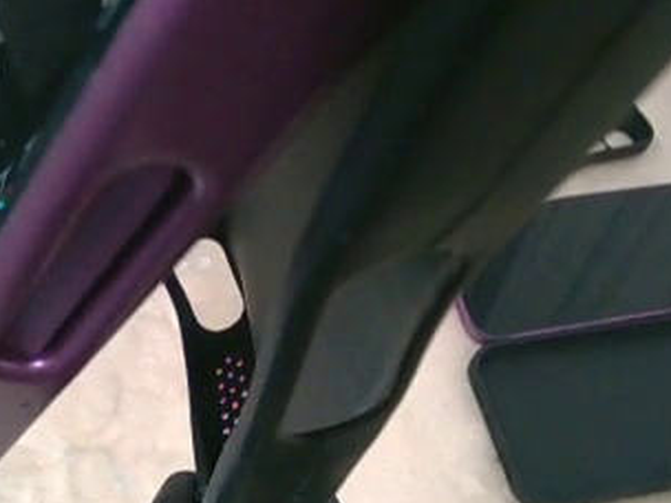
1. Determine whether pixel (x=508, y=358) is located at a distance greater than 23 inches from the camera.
No
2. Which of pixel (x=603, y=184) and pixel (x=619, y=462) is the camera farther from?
Pixel (x=603, y=184)
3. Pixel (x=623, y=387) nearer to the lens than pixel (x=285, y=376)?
No
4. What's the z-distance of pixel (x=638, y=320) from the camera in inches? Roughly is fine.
~16 inches
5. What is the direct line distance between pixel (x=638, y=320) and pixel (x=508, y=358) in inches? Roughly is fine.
~3 inches
